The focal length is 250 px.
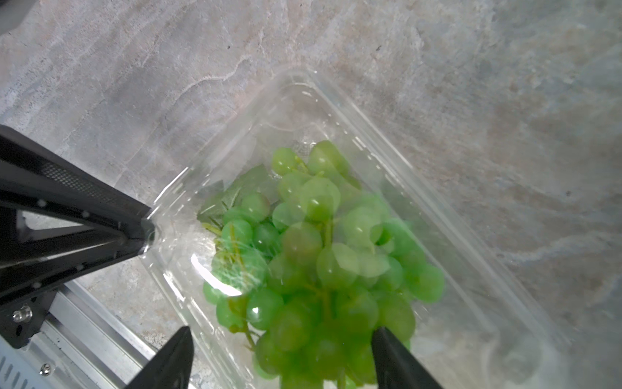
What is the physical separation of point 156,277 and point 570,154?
305 millimetres

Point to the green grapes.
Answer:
(325, 266)

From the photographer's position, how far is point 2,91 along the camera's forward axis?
0.22 m

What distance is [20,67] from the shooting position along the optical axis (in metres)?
0.22

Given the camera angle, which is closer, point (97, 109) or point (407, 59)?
point (407, 59)

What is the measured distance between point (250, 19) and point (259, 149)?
98 millimetres

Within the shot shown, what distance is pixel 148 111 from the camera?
0.20m

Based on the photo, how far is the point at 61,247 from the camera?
0.10 m

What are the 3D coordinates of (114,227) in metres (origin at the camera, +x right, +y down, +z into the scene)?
(-0.098, 0.015, 0.114)

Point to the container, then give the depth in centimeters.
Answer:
(294,107), 18.8 centimeters

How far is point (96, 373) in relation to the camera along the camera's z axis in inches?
7.75

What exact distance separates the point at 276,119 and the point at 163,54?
0.385ft

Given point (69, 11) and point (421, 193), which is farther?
point (69, 11)

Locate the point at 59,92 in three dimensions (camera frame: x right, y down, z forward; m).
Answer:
(-0.240, -0.091, 0.215)

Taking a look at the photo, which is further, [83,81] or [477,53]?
[83,81]

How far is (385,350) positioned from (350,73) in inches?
6.50

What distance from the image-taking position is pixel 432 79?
7.04 inches

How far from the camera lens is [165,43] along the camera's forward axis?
20.3 cm

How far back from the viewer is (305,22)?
0.19m
